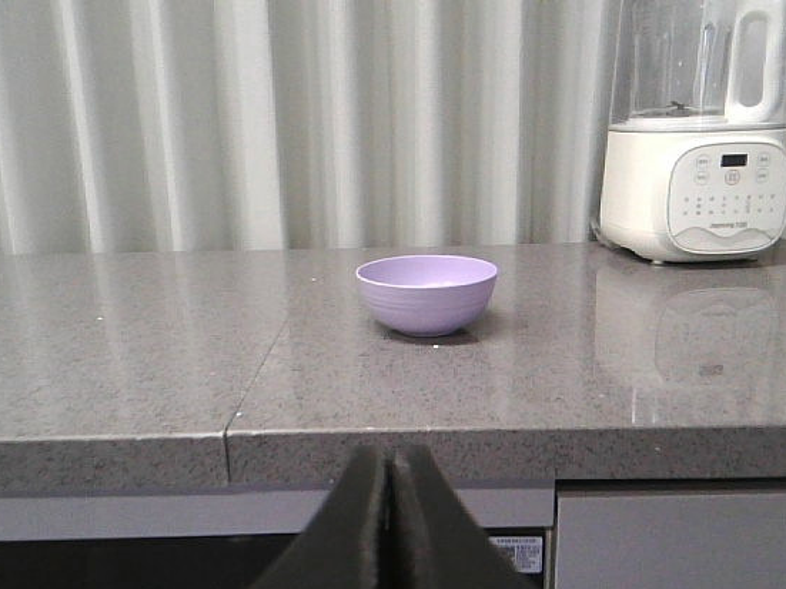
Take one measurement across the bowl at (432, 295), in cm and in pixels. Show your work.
True size ≈ 11.4 cm
Opposite edges: (363, 295), (490, 295)
Size in the image = 490 - 363 = 127 px
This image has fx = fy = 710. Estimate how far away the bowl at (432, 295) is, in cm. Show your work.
Distance = focal length * true size / size in the image = 710 * 11.4 / 127 = 63.7 cm
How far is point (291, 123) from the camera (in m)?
1.063
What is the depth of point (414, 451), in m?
0.114
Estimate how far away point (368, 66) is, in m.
1.036
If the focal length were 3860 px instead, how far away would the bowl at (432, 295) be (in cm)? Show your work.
Distance = focal length * true size / size in the image = 3860 * 11.4 / 127 = 346.5 cm
